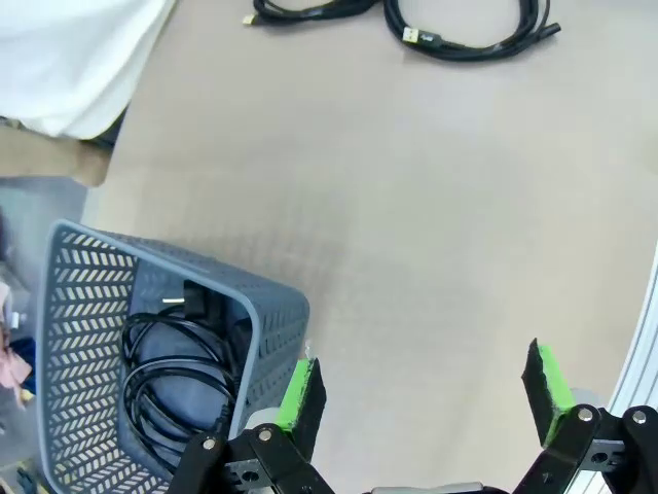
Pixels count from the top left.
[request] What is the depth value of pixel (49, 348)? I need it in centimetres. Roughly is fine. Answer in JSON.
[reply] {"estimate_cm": 27}
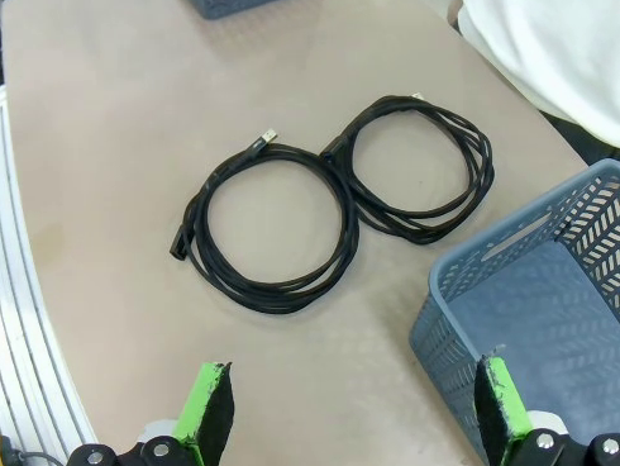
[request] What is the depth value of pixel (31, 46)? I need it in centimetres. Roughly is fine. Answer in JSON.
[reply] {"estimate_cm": 58}
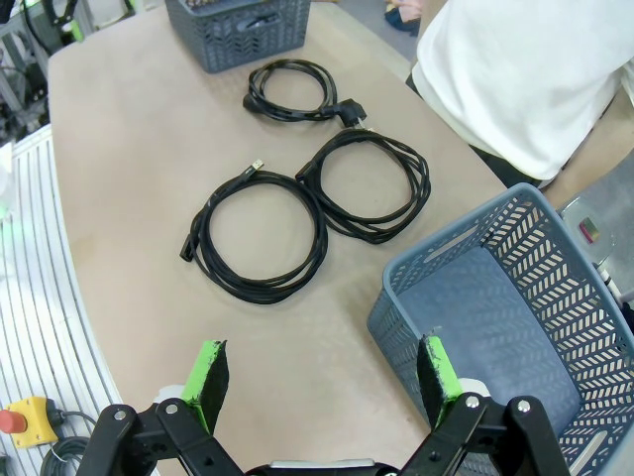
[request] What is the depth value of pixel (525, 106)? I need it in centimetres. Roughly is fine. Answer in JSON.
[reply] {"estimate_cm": 45}
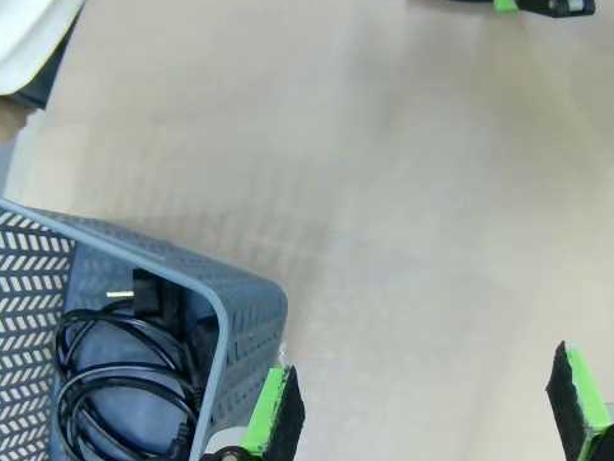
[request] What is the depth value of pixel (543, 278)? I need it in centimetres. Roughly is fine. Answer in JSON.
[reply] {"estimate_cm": 29}
